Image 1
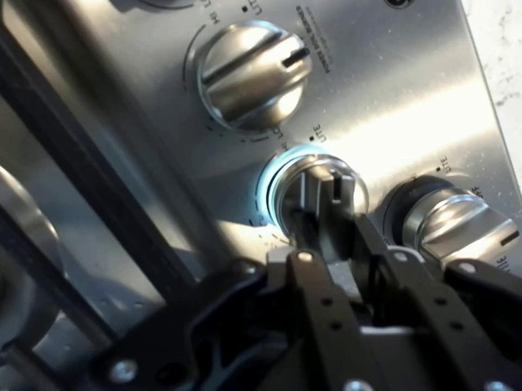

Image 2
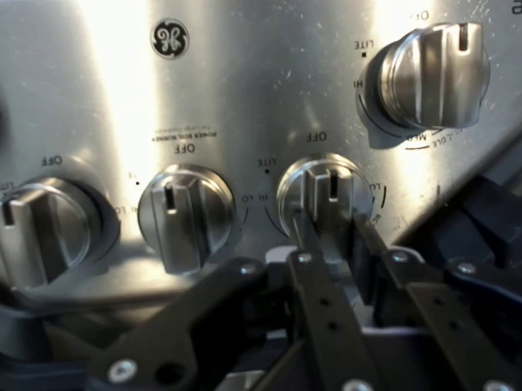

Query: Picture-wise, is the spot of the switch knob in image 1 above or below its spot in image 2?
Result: above
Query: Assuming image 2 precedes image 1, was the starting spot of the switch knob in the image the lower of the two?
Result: yes
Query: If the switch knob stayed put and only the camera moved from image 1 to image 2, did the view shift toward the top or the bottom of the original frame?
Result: the top
